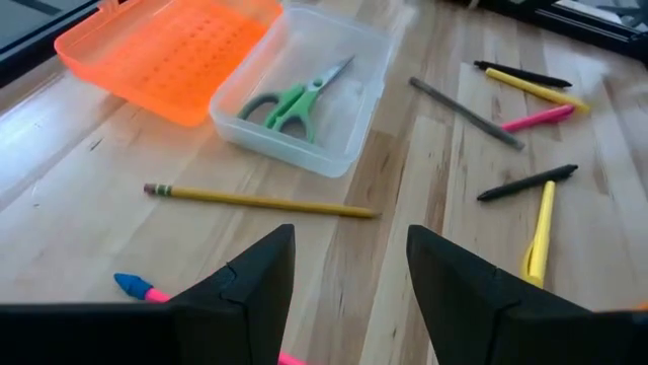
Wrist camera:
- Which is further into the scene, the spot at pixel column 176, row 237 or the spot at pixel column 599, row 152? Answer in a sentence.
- The spot at pixel column 599, row 152 is deeper.
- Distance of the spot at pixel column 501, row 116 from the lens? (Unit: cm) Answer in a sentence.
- It's 39.5 centimetres away.
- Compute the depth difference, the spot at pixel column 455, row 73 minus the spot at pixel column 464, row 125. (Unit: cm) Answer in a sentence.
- The gap is 6.0 centimetres.
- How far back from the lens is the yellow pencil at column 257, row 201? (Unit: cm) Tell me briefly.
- Maybe 26.3 centimetres.
